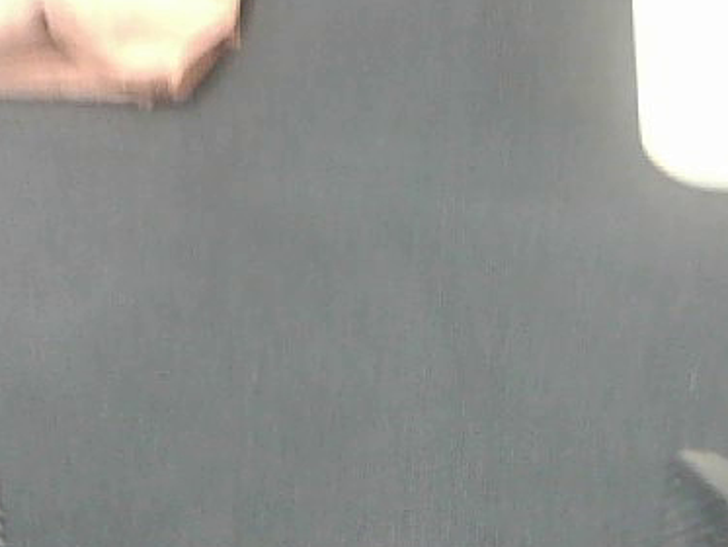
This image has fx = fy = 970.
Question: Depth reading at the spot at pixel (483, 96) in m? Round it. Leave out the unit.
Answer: 0.52

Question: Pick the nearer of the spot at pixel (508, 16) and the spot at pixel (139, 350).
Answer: spot at pixel (139, 350)

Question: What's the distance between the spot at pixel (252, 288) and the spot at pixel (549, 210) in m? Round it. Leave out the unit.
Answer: 0.15

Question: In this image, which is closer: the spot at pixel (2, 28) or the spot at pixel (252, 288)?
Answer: spot at pixel (252, 288)

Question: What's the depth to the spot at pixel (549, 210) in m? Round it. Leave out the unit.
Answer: 0.47

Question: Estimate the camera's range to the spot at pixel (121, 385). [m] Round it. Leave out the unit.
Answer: 0.41

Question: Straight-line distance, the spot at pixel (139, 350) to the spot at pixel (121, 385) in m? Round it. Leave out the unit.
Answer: 0.02

